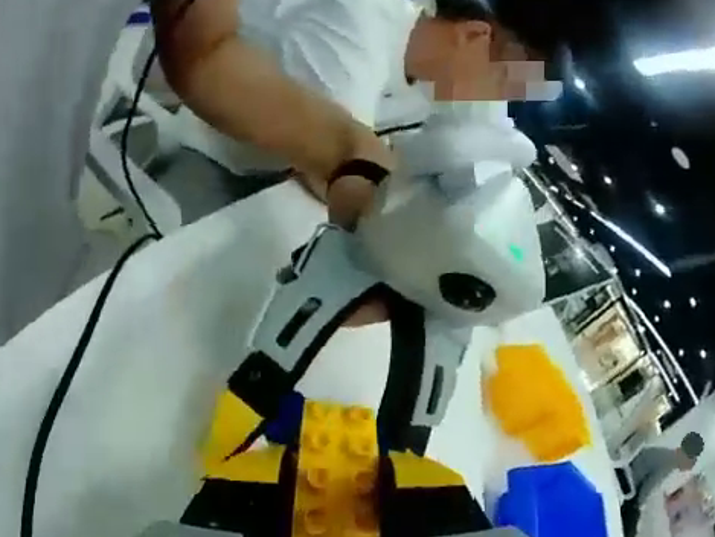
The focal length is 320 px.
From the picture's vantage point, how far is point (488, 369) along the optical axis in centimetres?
41.0

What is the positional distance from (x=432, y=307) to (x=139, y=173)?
392 mm

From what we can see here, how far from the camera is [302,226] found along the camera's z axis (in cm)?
33.8

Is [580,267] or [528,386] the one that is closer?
[528,386]

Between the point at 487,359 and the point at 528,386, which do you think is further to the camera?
the point at 487,359

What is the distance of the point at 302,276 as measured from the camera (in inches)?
5.44

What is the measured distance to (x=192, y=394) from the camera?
0.14 m

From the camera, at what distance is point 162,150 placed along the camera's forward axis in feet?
1.54

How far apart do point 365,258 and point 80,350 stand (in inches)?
5.89

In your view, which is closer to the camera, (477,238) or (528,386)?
(477,238)

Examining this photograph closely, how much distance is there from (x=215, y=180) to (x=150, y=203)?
0.23 m

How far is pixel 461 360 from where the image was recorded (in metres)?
0.17

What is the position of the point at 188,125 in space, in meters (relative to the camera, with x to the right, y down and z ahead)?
(-0.316, -0.283, 0.513)

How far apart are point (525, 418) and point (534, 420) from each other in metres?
0.01

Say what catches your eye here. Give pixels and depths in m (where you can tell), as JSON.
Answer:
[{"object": "black cable", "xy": [69, 374]}, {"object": "orange bin", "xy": [534, 397], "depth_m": 0.309}, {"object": "yellow block", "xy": [331, 481], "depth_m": 0.092}]

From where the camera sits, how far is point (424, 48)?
40.7 centimetres

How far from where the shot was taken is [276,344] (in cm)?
13.0

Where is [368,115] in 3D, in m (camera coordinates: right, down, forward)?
(0.018, -0.222, 0.429)
